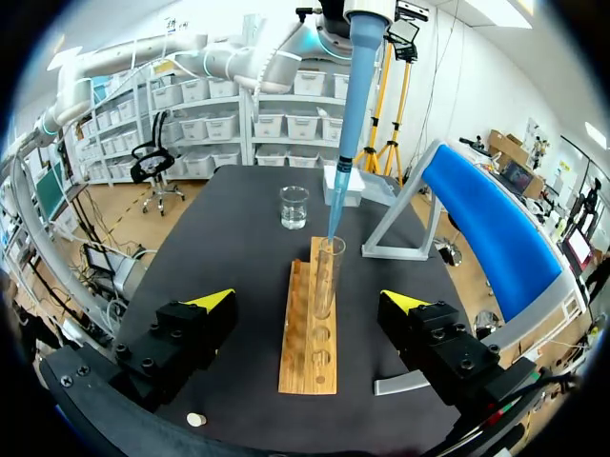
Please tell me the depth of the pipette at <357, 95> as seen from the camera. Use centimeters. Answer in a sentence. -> It's roughly 8 cm from the lens.
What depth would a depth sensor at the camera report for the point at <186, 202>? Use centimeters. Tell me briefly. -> Around 178 cm.
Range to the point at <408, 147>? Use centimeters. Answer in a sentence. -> The depth is 221 cm.
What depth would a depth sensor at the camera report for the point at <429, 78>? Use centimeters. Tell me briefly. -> 161 cm, roughly.
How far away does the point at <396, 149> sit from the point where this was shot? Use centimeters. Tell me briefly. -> About 181 cm from the camera.
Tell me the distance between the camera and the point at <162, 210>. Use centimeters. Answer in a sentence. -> I'd say 158 cm.
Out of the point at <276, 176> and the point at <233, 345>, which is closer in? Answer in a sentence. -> I'd say the point at <233, 345>.
